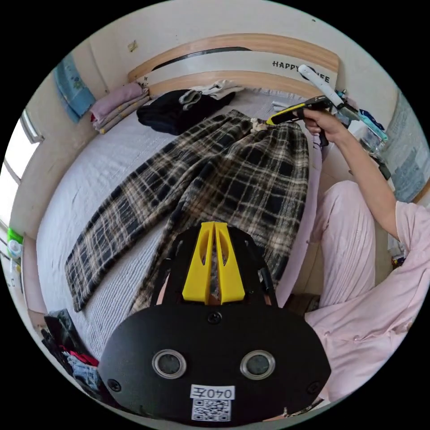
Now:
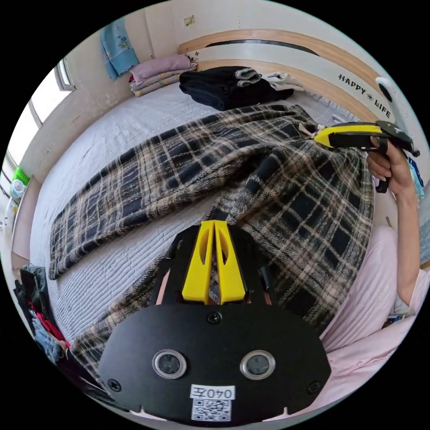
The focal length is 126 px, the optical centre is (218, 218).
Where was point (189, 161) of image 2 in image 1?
[161, 185]
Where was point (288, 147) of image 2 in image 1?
[222, 154]
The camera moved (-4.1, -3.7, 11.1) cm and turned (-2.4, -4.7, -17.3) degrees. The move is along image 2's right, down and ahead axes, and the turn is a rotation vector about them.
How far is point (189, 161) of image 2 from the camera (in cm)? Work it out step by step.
In image 1: (161, 185)
Lens distortion: too large to triangulate
Estimated depth ≈ 23.2 cm
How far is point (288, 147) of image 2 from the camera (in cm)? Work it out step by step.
In image 1: (222, 154)
Lens distortion: too large to triangulate
Estimated depth ≈ 18.9 cm
